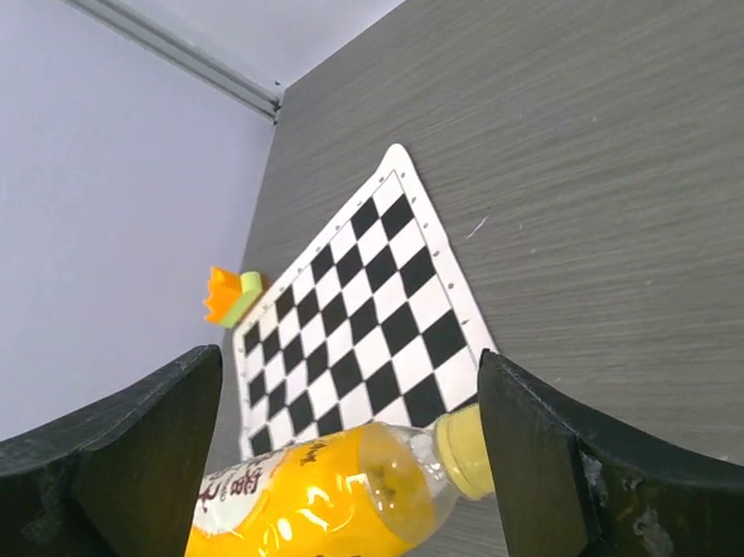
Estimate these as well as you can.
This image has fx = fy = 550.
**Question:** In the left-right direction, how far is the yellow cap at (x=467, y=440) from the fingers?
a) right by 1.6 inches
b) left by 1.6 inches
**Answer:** a

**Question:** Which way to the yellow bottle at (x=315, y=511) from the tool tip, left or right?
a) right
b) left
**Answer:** b

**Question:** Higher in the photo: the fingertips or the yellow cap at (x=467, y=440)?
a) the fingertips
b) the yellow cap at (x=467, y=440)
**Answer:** a

